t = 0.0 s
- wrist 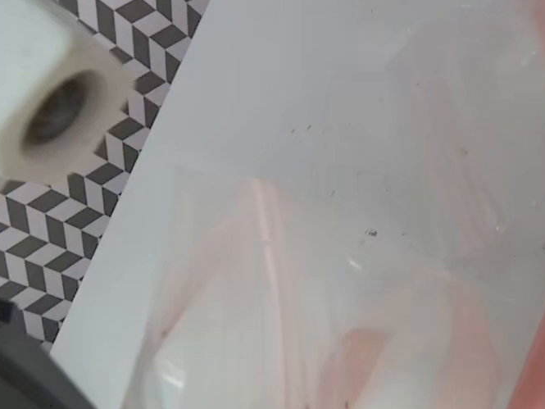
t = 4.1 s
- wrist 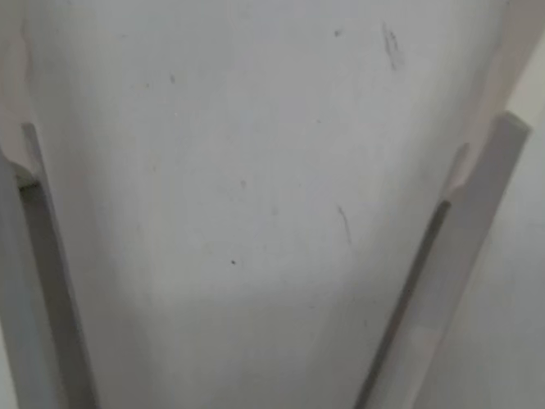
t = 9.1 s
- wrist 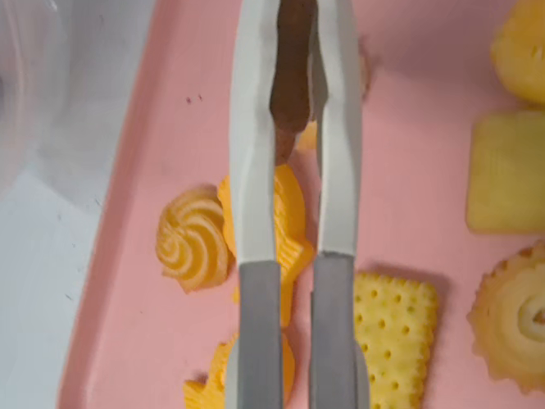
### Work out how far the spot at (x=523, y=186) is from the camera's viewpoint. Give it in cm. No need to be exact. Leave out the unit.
17

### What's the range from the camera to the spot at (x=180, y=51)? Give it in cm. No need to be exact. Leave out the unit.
26

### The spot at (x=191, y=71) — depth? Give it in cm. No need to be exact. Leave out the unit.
26

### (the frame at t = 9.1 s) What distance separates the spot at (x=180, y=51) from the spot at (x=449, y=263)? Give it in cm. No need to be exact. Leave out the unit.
15

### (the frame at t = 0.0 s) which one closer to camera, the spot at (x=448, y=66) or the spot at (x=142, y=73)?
spot at (x=448, y=66)

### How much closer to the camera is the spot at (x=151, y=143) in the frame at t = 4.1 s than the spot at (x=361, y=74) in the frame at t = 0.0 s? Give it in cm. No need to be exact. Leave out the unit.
22

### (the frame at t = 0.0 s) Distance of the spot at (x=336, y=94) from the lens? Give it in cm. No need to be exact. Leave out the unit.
36

